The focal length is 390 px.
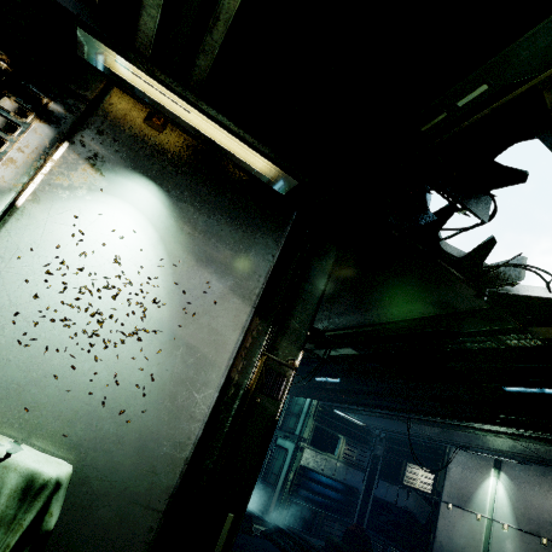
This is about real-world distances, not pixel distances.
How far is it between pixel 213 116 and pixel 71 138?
90 cm

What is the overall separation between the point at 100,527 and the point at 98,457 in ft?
1.17

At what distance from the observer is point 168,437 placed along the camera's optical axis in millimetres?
2357

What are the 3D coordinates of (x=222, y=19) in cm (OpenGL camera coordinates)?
(-27, 131, -198)

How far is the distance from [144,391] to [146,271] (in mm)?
748

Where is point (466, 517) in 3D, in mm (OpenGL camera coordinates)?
(5659, -7161, -11461)

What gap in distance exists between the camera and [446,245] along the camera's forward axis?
13.9 ft

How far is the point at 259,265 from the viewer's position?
2872 mm

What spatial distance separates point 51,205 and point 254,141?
133 centimetres

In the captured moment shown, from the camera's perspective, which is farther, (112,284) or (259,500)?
(259,500)

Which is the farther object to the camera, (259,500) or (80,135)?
(259,500)

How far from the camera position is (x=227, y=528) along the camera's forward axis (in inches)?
94.6

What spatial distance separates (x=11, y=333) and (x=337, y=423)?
15.0 m

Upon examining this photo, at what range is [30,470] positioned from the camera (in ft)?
4.92

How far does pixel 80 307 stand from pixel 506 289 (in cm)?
416

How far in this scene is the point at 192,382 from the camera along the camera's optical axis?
8.16 ft

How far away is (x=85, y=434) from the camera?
7.11ft

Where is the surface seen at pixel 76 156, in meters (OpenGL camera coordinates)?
(-1.26, 0.75, -2.44)

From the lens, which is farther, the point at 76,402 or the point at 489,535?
the point at 489,535

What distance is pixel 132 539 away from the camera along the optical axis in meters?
2.17

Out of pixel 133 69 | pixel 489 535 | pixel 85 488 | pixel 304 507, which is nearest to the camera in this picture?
pixel 85 488

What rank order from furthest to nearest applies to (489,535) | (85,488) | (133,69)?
(489,535) > (133,69) > (85,488)

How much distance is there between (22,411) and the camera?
2061mm
